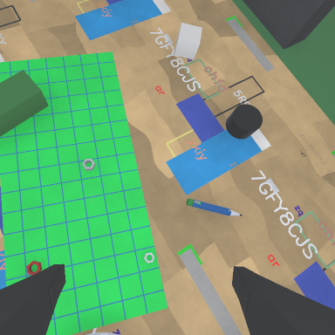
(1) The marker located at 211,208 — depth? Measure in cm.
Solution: Approx. 39 cm.
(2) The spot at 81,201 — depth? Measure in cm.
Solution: Approx. 37 cm.
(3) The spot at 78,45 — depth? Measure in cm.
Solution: Approx. 45 cm.
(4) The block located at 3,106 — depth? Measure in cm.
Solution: Approx. 34 cm.
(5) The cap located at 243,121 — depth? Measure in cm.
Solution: Approx. 42 cm.
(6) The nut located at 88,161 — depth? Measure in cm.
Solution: Approx. 38 cm.
